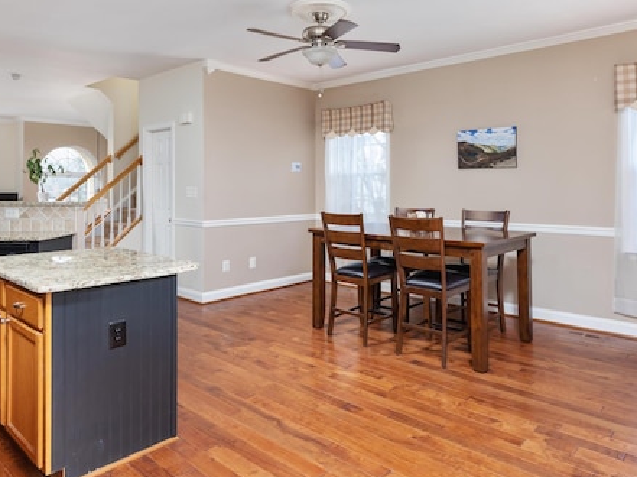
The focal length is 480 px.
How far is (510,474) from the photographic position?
6.99 feet

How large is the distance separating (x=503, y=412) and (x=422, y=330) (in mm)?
869

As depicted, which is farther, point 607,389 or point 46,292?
point 607,389

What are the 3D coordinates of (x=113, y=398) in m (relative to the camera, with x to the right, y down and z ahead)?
(-0.89, 0.68, 2.08)

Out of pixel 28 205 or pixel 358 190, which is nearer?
pixel 28 205

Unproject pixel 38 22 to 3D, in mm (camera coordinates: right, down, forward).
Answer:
(-2261, -1743, 3682)

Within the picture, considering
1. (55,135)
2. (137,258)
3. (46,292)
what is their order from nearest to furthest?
(46,292)
(137,258)
(55,135)

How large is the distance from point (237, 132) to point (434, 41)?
224cm

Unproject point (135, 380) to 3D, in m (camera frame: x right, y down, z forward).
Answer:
(-0.82, 0.63, 2.15)

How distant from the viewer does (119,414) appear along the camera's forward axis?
212cm

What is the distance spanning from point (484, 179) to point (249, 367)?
2949 mm

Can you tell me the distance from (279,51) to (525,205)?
277cm

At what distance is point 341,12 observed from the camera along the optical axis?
3.38m

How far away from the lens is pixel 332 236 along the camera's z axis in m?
3.89

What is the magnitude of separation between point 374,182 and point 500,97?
165 centimetres

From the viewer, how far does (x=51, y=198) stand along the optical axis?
32.2ft

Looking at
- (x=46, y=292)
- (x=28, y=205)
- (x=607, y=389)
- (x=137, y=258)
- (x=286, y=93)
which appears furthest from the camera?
(x=286, y=93)

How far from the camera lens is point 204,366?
331 centimetres

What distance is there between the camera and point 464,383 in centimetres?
307

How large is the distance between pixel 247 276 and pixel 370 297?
1.71m

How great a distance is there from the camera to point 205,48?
14.5 feet

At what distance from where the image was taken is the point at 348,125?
567 centimetres
